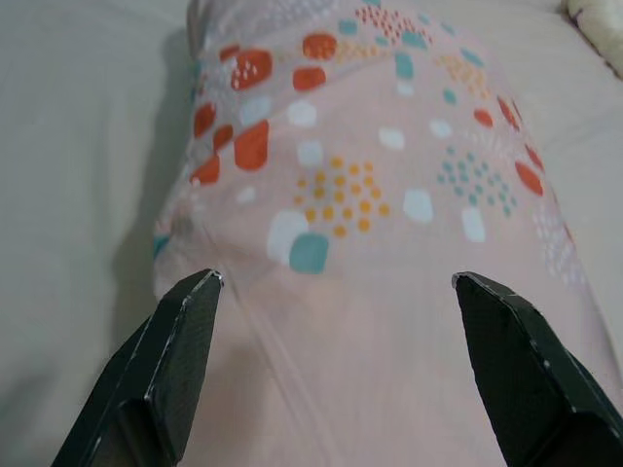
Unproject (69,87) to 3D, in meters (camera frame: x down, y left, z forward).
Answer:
(-0.166, 0.275, 0.450)

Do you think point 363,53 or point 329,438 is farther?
point 363,53

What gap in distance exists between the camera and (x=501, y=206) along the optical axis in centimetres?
27.4

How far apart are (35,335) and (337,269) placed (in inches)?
10.41

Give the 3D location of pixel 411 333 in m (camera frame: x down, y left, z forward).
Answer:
(0.054, -0.052, 0.218)

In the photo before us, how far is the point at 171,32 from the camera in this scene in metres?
0.523

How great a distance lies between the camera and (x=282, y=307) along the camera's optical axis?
0.217 metres

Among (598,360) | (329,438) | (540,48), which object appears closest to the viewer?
(329,438)

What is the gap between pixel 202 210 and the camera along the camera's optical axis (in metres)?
0.257

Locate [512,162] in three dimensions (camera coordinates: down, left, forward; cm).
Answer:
(-5.4, -15.0, 30.3)

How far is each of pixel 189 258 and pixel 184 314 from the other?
17.1cm

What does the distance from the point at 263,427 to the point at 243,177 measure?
146mm

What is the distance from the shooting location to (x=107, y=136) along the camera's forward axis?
0.427 meters

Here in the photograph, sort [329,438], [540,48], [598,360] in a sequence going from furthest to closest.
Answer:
[540,48], [598,360], [329,438]

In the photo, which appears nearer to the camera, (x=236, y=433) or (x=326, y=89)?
(x=236, y=433)

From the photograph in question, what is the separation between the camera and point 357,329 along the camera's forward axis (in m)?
0.214

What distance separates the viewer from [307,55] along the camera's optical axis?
31.0 cm

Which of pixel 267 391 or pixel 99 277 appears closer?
pixel 267 391

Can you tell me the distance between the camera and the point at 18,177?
0.387m

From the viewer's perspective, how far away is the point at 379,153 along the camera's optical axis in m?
0.265

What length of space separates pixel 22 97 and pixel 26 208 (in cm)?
14.4

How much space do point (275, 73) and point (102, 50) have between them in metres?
0.311

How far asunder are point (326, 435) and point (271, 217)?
0.122 metres
